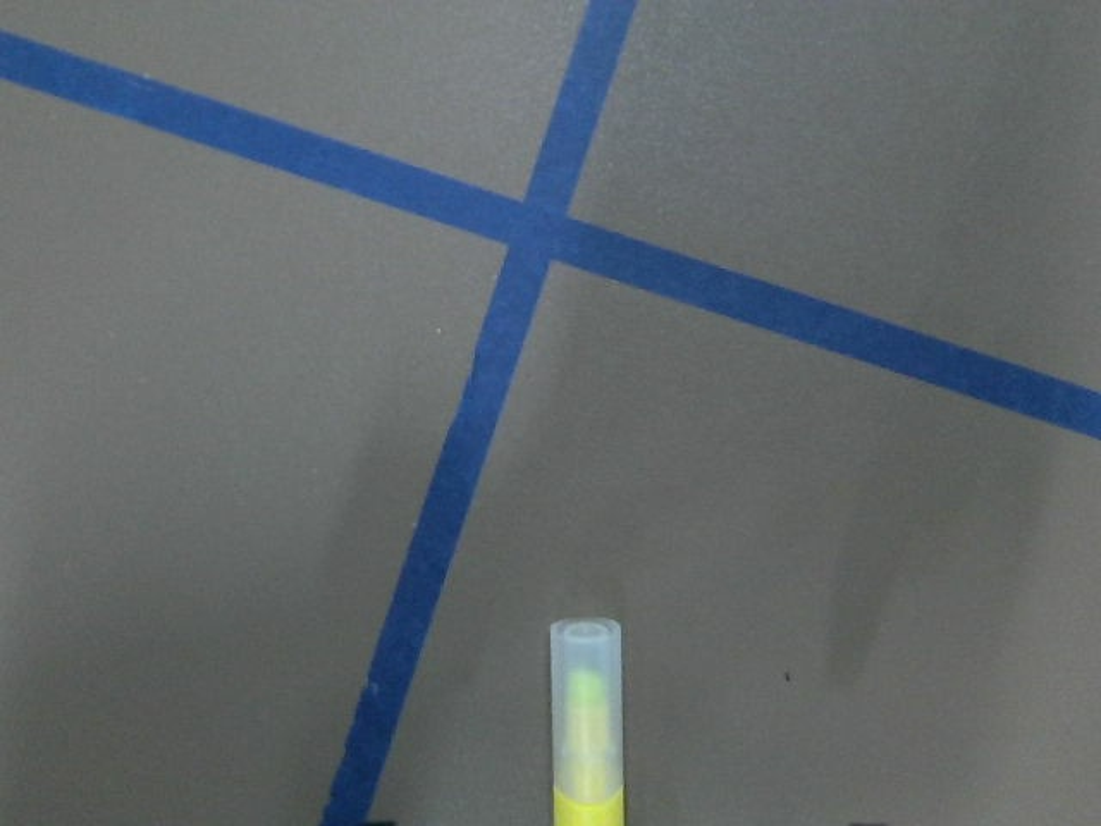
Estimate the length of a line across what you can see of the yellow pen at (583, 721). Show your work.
Physical size ≈ 1.5 cm
Opposite edges: (553, 722), (622, 721)
Size in pixels = √((622 − 553)² + (722 − 721)²) = 69 px
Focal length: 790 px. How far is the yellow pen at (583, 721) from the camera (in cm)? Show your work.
Distance from the camera = focal length × physical size ÷ size in pixels = 790 × 1.5 ÷ 69 = 17.2 cm
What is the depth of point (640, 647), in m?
0.18
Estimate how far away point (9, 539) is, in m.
0.18
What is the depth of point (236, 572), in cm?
18.1
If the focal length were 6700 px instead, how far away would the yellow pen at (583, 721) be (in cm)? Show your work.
Distance from the camera = focal length × physical size ÷ size in pixels = 6700 × 1.5 ÷ 69 = 145.7 cm
